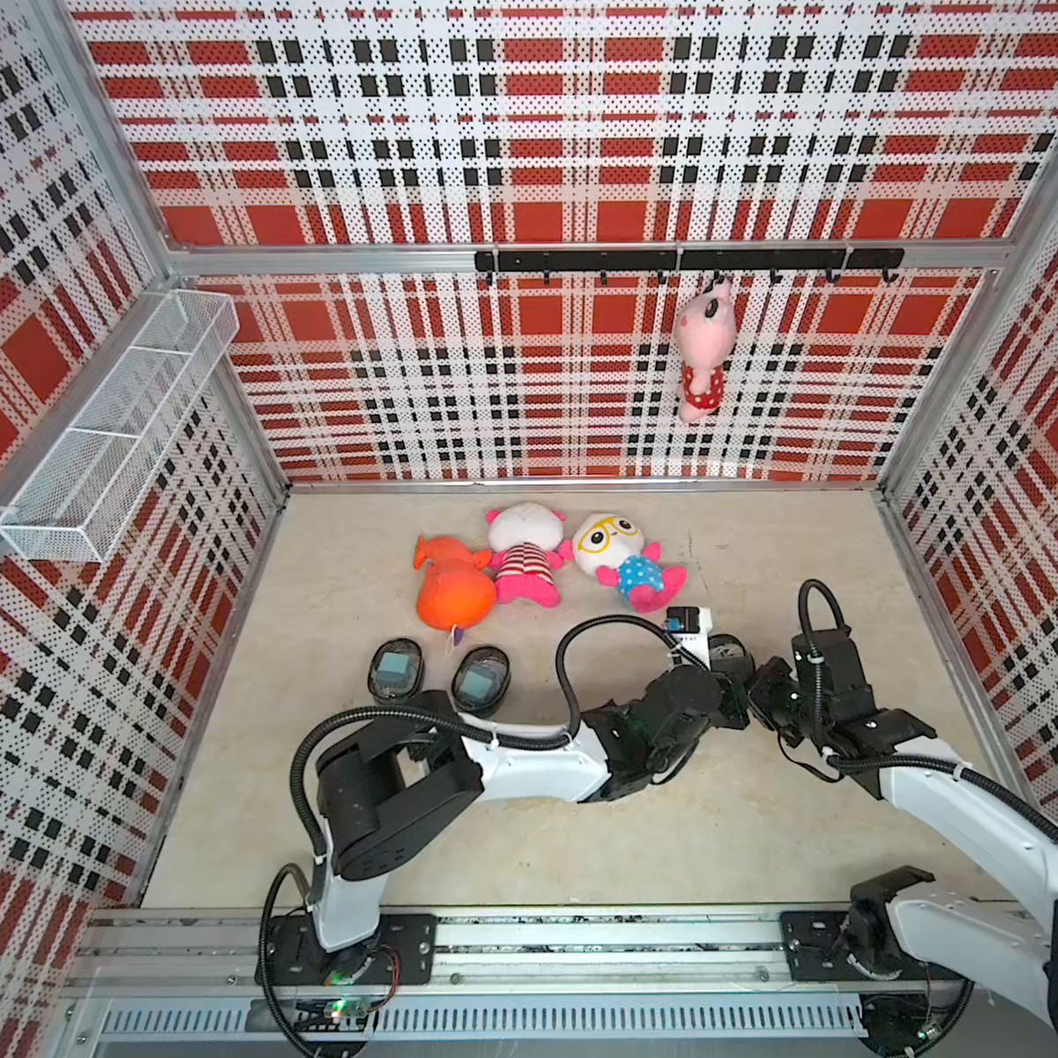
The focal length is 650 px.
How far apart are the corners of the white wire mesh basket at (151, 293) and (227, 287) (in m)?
0.094
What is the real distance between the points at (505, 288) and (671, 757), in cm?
70.8
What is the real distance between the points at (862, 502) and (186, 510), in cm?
117.6
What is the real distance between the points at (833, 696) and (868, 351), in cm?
66.3
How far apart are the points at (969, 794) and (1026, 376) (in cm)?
68.2
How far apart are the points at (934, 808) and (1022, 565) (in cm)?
55.6
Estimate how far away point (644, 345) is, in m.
1.060
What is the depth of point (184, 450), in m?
0.988
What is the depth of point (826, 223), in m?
0.899
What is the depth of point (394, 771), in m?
0.513
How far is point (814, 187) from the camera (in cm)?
85.9
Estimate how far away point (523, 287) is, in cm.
97.8
